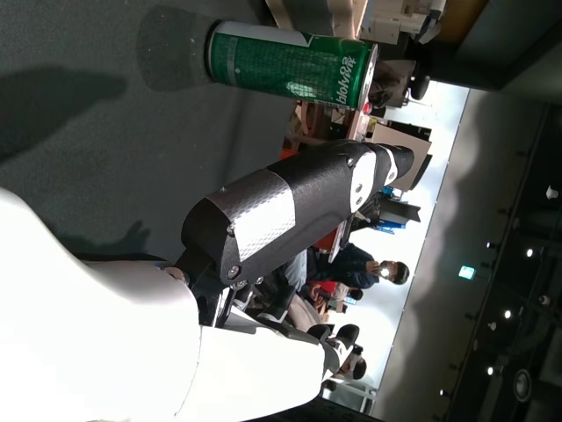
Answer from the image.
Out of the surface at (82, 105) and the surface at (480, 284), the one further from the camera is the surface at (480, 284).
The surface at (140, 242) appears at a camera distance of 0.26 m.
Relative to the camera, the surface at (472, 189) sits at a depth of 6.02 m.
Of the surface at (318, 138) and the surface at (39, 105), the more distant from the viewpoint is the surface at (318, 138).
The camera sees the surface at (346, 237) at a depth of 1.84 m.
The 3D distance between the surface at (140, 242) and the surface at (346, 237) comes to 1.65 m.
